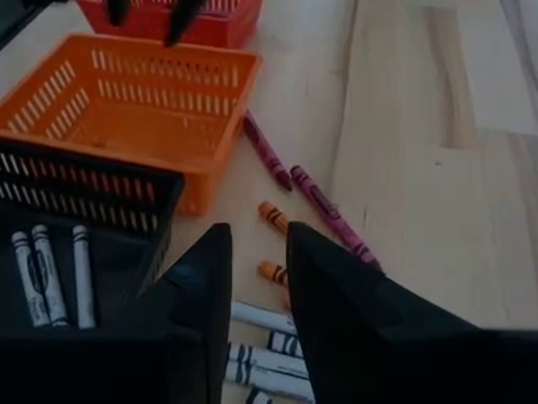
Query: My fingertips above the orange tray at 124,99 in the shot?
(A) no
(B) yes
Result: A
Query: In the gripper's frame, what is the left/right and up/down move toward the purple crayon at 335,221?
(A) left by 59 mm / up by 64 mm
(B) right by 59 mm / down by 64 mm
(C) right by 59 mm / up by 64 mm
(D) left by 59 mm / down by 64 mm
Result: B
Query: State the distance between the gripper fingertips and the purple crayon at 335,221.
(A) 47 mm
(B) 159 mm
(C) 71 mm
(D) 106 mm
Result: B
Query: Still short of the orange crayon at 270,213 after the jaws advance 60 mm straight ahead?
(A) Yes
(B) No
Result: A
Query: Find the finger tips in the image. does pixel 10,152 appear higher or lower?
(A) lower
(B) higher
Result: B
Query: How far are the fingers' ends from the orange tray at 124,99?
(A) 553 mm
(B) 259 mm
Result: B
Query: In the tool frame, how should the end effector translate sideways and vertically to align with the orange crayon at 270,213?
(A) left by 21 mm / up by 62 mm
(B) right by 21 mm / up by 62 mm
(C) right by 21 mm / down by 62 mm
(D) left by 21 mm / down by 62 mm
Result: C
